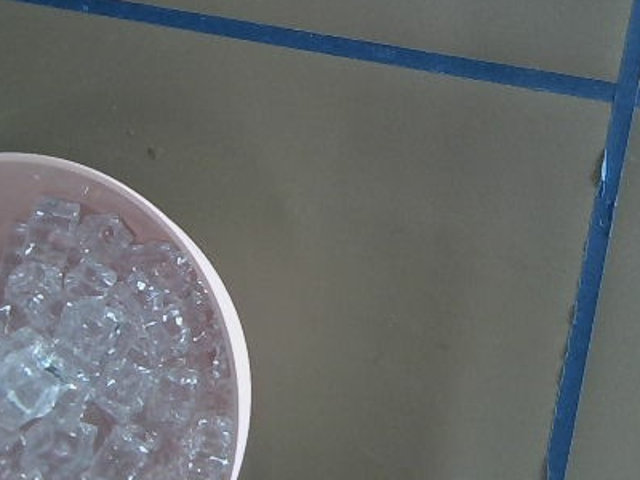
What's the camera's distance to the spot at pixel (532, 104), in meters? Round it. Estimated at 0.36 meters.
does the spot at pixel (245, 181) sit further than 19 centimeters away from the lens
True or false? True.
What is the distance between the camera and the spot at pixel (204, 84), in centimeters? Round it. Around 40 centimeters.
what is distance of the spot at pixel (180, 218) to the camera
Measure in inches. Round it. Maybe 16 inches.
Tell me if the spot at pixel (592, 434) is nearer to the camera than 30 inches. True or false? True.
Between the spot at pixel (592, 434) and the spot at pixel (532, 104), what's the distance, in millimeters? ~163 millimeters
